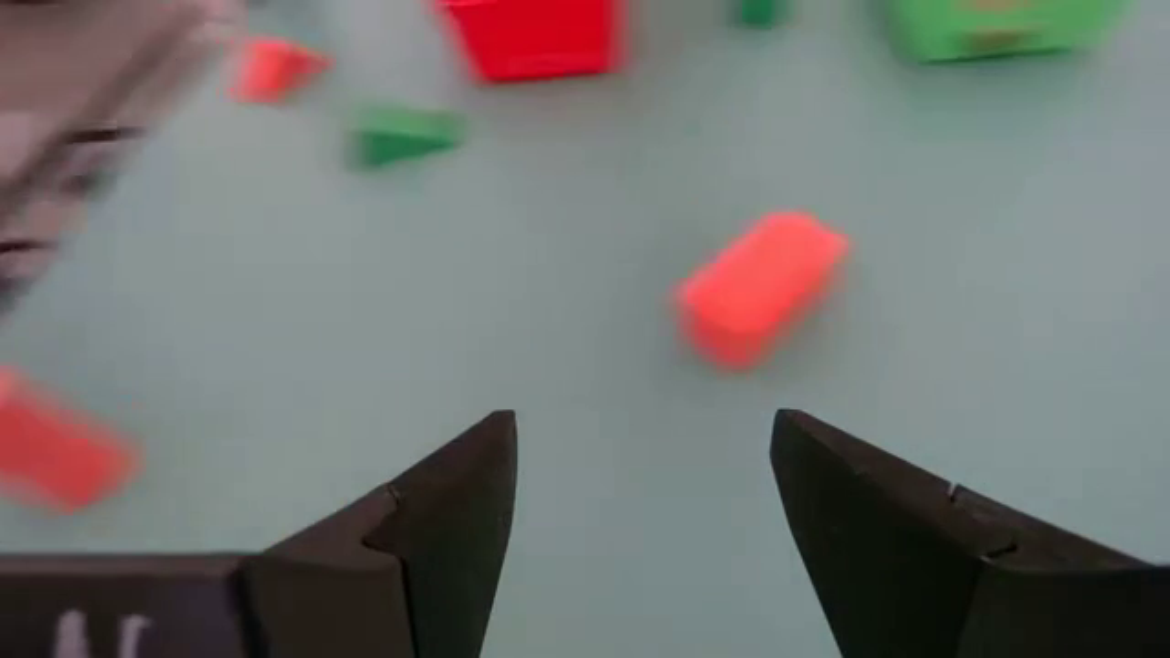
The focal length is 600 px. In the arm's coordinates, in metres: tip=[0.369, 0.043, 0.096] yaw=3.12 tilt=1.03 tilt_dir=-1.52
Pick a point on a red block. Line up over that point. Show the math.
Red block: at (759, 289)
Where the gripper would land: (664, 582)
Error right in the picture: about 0.044 m
Error up in the picture: about 0.095 m
Picture right, in the arm's axes = (cos(yaw), sin(yaw)) = (cos(3.12), sin(3.12)) = (-1.000, 0.022)
Picture up, in the arm's axes = (-sin(yaw), cos(yaw)) = (-0.022, -1.000)
Move = error right * picture right + error up * picture up = 0.044 * (-1.000, 0.022) + 0.095 * (-0.022, -1.000) = (-0.046, -0.094) m
Target = tip + move = (0.369, 0.043) + (-0.046, -0.094) = (0.323, -0.051) m
Length of the move = sqrt((-0.046)^2 + (-0.094)^2) = 0.105 m
Lined up to begin with (within 0.02 m)? 0.105 >= 0.02, so no
